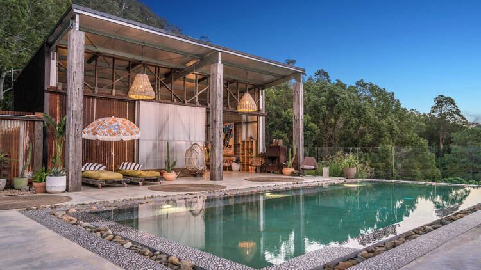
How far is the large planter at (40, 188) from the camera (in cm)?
710.5
